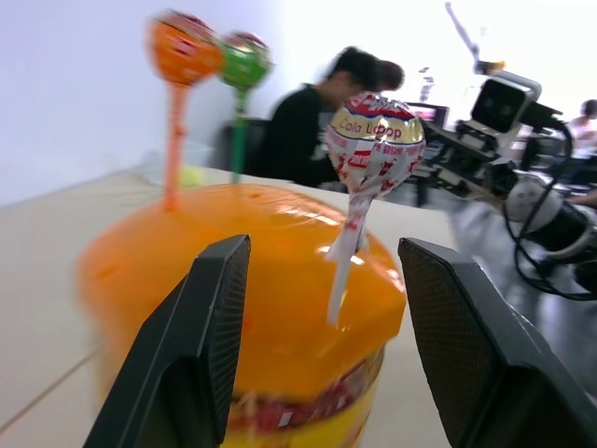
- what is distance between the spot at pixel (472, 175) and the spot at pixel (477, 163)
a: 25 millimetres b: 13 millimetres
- b
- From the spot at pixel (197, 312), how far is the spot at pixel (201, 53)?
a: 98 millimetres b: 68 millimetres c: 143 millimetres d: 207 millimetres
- c
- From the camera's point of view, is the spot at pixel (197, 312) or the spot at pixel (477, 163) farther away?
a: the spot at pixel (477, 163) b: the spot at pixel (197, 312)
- a
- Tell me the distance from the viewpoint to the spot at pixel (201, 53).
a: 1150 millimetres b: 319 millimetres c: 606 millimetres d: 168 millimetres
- d
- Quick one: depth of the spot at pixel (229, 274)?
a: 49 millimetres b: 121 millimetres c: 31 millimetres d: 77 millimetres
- d
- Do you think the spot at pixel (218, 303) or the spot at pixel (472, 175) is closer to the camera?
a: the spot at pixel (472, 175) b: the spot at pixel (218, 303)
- b
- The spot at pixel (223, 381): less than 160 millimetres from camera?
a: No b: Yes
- b
